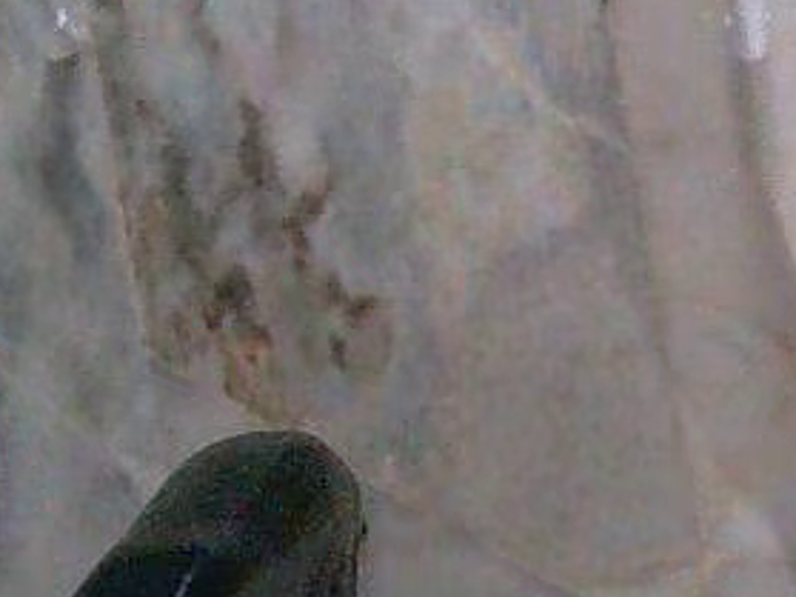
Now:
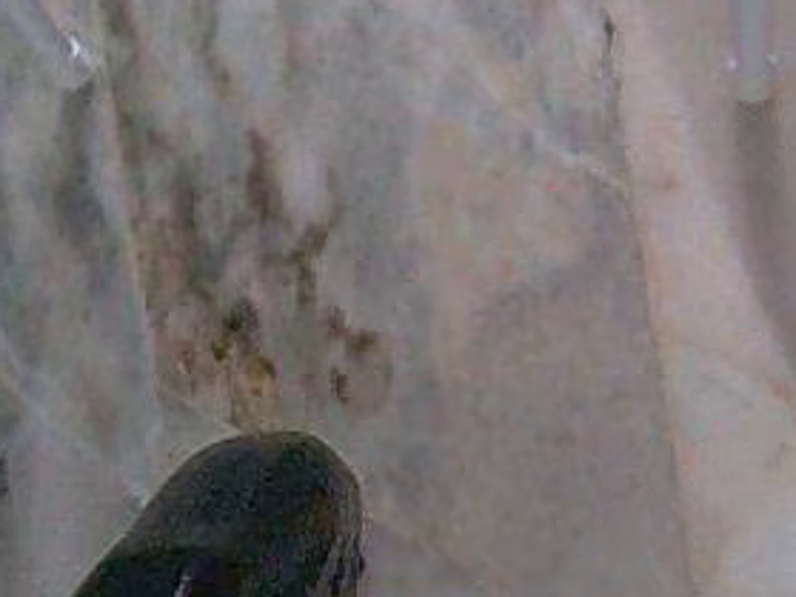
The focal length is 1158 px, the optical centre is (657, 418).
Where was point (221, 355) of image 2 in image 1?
[214, 324]
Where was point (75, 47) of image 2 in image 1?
[60, 18]
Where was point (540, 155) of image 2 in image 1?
[538, 117]
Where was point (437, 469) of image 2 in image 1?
[440, 433]
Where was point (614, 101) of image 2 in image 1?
[611, 62]
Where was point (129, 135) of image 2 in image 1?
[117, 105]
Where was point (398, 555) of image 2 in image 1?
[400, 520]
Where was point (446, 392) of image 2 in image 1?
[447, 355]
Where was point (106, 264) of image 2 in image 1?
[94, 236]
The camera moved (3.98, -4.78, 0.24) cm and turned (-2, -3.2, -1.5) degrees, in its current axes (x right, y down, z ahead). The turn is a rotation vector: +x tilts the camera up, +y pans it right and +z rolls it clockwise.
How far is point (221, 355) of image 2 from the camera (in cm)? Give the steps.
In image 1: (214, 324)
Lens distortion: small
Without the rotation = (214, 324) rotated by (2, 3.2, 1.5) degrees = (288, 275)
Shift in y = 275 - 355 = -80 px
Pixels from centre = 275 - 418 = -143 px
Depth = (focal length × move down - pixels from centre × move ahead) / shift = (1158 × (-4.78) - (-143) × 0.24) / (-80) = (-5535.24 - (-34.32)) / (-80) = -5500.92 / (-80) = 68.8 cm
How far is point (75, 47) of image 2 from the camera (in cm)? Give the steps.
In image 1: (60, 18)
Lens distortion: small
Without the rotation = (60, 18) rotated by (2, 3.2, 1.5) degrees = (144, -31)
Shift in y = -31 - 47 = -78 px
Pixels from centre = -31 - 418 = -449 px
Depth = (focal length × move down - pixels from centre × move ahead) / shift = (1158 × (-4.78) - (-449) × 0.24) / (-78) = (-5535.24 - (-107.76)) / (-78) = -5427.48 / (-78) = 69.6 cm
